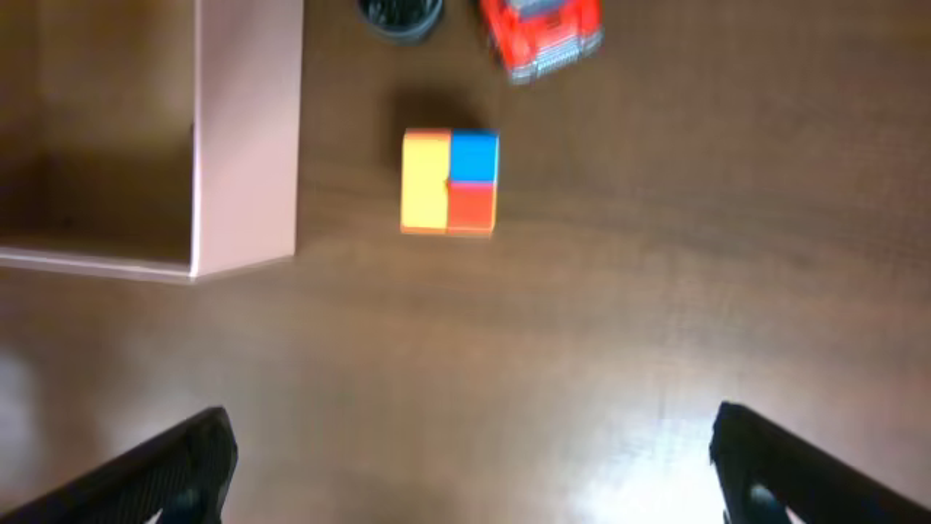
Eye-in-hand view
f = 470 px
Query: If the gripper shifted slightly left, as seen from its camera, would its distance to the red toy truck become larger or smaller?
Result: larger
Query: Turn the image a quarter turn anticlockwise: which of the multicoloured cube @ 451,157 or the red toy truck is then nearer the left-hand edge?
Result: the red toy truck
